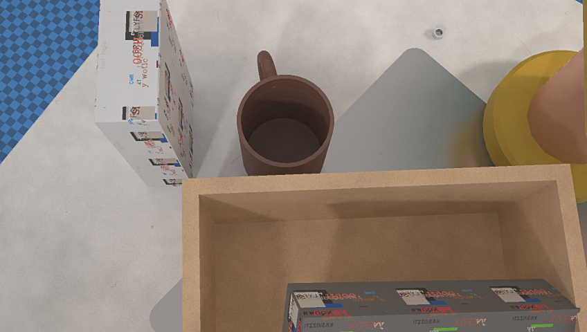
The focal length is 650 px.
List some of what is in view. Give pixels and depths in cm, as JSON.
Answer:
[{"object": "box", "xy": [145, 90], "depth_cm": 38.5}, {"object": "mug", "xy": [284, 124], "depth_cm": 55.9}]

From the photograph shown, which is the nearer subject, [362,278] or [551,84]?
[551,84]

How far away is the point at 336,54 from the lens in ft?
1.909

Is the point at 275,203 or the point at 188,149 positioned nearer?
the point at 275,203

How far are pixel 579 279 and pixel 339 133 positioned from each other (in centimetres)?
22.8

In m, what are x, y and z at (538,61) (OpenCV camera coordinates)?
(0.207, -0.088, 0.548)

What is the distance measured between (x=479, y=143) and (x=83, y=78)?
35.1 cm

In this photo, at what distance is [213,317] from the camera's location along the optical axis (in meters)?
0.496

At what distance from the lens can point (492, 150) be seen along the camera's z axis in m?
0.549

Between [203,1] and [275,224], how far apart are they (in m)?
0.216

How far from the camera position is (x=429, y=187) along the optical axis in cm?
43.7

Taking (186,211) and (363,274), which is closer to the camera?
(186,211)

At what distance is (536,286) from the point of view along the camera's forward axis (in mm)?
436

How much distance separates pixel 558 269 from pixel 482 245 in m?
0.106

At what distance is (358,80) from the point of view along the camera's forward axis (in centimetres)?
57.6

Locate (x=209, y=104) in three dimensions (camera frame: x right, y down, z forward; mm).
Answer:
(-74, -54, 566)

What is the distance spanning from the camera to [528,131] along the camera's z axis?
0.531 metres

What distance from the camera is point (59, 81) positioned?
1.470 metres
